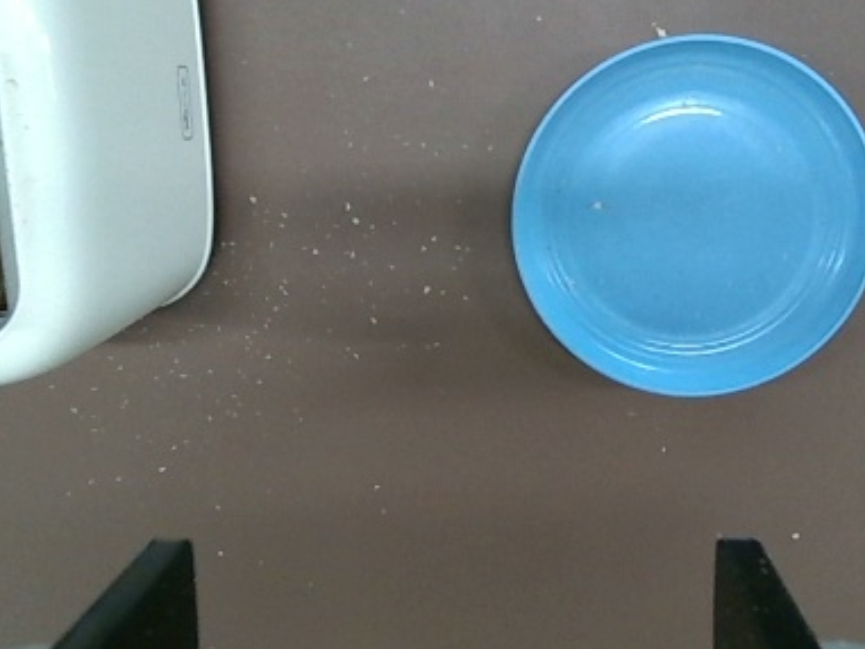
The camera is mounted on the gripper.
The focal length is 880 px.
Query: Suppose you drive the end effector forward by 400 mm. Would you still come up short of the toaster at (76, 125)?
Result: No
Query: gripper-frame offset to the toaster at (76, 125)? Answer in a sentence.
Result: It's 162 mm to the left, 85 mm up and 188 mm forward.
